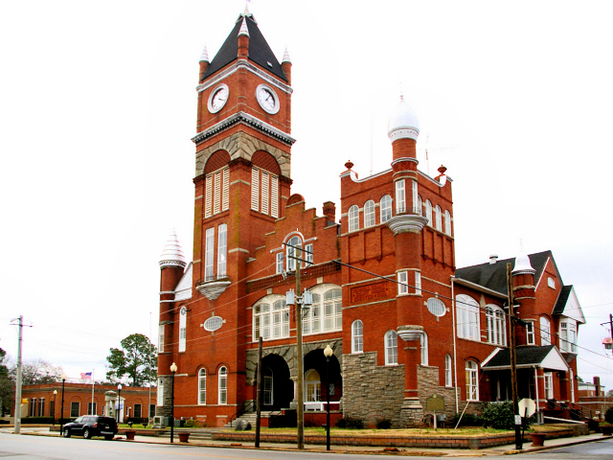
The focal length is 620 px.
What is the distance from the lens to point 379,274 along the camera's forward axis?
120ft

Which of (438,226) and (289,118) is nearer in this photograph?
(438,226)

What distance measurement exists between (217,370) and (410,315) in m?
17.3

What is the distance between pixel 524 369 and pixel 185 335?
2515 centimetres

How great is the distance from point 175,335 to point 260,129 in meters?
17.8

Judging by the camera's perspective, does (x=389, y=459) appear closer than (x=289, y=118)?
Yes

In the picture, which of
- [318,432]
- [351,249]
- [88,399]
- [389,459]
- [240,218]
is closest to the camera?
[389,459]

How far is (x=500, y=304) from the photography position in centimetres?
4442

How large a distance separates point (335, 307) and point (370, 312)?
3.59 m

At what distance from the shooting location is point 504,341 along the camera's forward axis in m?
43.7

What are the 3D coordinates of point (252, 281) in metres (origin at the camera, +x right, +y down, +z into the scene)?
(-3.91, 3.70, 44.79)

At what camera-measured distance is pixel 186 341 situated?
48.3 metres

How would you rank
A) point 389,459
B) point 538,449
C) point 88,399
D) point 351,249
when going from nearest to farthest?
point 389,459, point 538,449, point 351,249, point 88,399

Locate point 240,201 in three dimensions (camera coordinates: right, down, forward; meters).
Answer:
(-4.83, -2.08, 45.66)

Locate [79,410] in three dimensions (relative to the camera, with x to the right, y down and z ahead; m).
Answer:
(-28.35, 22.50, 76.99)

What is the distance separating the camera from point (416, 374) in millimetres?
33398

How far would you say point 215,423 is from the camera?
43851 mm

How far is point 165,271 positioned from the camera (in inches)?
2061

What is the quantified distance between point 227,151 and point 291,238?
9.50 metres

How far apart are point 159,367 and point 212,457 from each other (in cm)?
3131

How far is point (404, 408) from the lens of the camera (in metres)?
33.0

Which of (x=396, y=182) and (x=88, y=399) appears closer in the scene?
(x=396, y=182)

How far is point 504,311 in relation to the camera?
44294 mm
